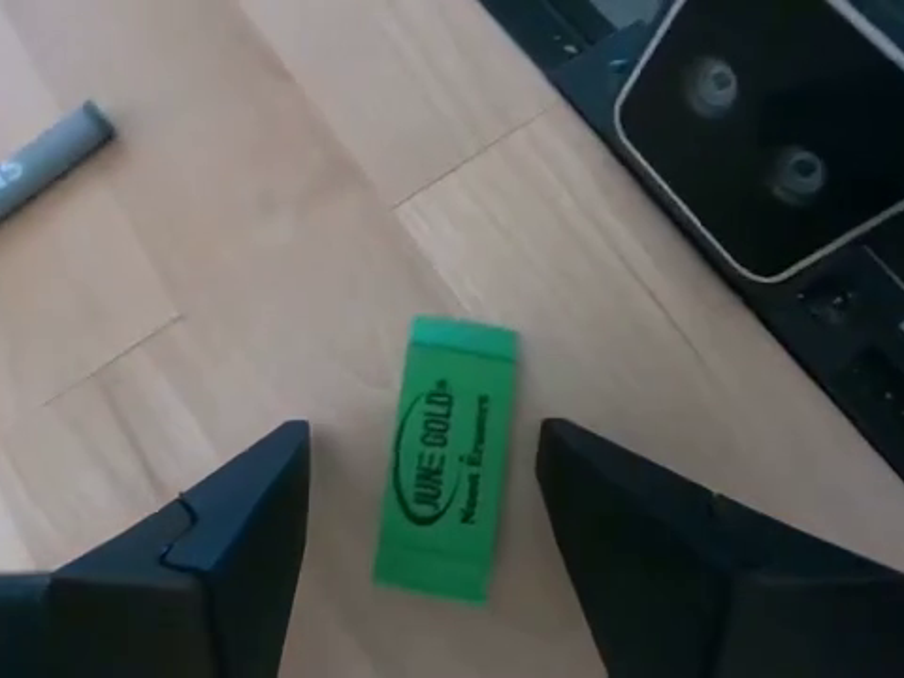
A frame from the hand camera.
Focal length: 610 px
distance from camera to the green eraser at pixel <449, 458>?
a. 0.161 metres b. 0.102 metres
b. 0.102 metres
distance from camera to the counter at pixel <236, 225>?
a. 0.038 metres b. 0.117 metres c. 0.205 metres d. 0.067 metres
b. 0.117 metres
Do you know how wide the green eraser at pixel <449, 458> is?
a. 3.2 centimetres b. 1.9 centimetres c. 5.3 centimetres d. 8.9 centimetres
b. 1.9 centimetres
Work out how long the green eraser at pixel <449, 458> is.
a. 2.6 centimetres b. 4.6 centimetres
b. 4.6 centimetres
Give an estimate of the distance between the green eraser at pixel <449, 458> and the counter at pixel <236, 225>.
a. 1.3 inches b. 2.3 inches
b. 2.3 inches
